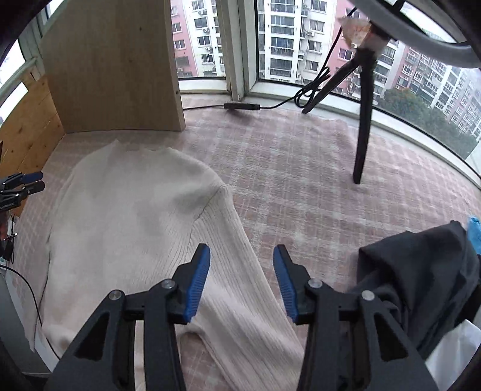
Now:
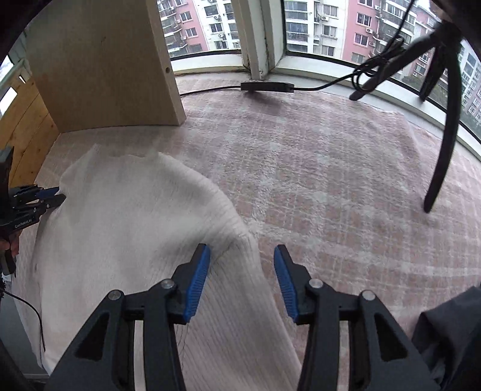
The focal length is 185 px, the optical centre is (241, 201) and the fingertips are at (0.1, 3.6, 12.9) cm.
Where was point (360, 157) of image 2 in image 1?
[301, 149]
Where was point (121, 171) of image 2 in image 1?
[138, 160]
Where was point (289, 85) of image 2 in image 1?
[257, 105]
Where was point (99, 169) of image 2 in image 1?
[117, 160]
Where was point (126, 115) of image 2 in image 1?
[136, 119]
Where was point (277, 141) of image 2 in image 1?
[246, 141]
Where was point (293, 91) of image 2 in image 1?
[259, 109]
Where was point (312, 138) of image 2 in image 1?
[269, 139]
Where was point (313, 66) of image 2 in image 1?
[277, 89]
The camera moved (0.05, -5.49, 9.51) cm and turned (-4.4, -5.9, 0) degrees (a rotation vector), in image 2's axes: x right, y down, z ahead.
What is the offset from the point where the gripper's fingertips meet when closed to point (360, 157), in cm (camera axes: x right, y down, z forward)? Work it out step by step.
Match in image 1: (301, 149)
Lens distortion: too large to triangulate
Depth ≈ 15.3 cm
Right of the camera ≈ 11.9 cm
Down from the camera ≈ -4.4 cm
From the fingertips = (right, down, depth) - fingertips = (11.9, -4.4, 15.3) - (0.1, 3.6, 12.9) = (11.8, -8.0, 2.4) cm
Between the fingers? no
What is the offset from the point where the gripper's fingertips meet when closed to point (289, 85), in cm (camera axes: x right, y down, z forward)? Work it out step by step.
Match in image 1: (257, 105)
Lens distortion: too large to triangulate
Depth ≈ 18.5 cm
Right of the camera ≈ 5.9 cm
Down from the camera ≈ -13.8 cm
From the fingertips = (right, down, depth) - fingertips = (5.9, -13.8, 18.5) - (0.1, 3.6, 12.9) = (5.8, -17.4, 5.6) cm
Between the fingers? no
